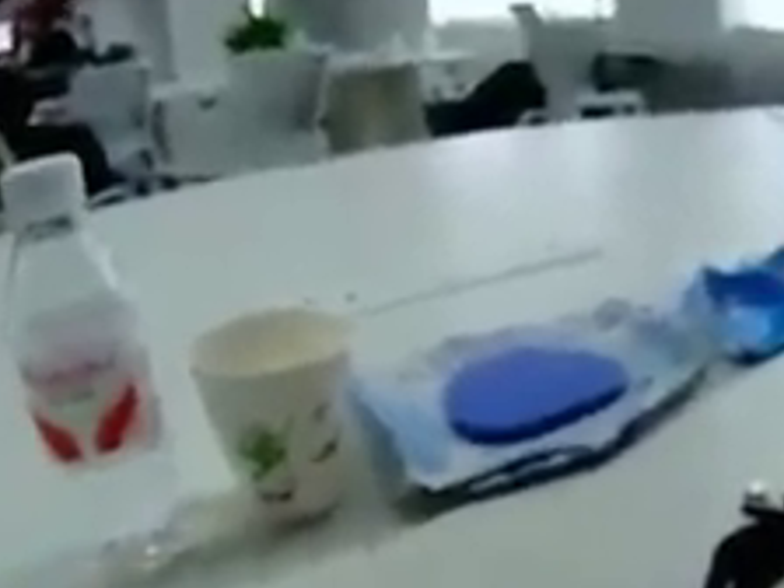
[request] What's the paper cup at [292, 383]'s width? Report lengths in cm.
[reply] 5.7 cm.
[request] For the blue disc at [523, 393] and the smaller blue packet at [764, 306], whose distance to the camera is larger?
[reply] The smaller blue packet.
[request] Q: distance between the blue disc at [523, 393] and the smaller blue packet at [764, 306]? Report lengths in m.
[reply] 0.212 m.
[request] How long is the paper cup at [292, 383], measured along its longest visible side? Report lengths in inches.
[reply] 3.8 in.
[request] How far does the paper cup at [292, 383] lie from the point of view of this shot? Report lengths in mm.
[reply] 294 mm.
